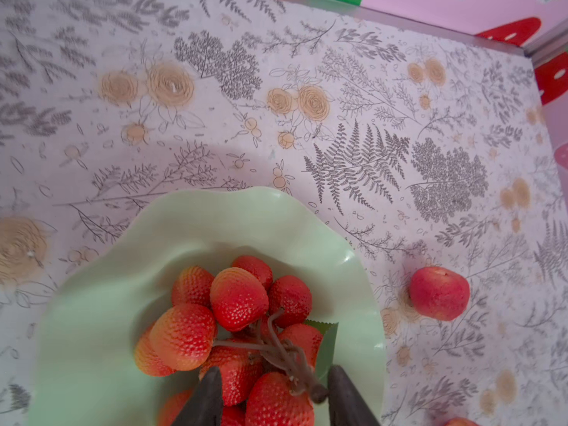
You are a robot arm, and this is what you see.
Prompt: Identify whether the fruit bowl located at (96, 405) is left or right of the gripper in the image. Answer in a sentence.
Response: From the hand's current position, the fruit bowl located at (96, 405) is to the left.

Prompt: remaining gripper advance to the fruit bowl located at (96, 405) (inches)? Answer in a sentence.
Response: Counting only the direction the gripper points, the fruit bowl located at (96, 405) is ahead of the jaw tips by 1.5 in.

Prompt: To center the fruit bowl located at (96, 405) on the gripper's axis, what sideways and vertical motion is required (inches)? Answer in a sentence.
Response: The alignment correction needed for the fruit bowl located at (96, 405) in the end effector's frame is 4.4 in to the left and 3.0 in down.

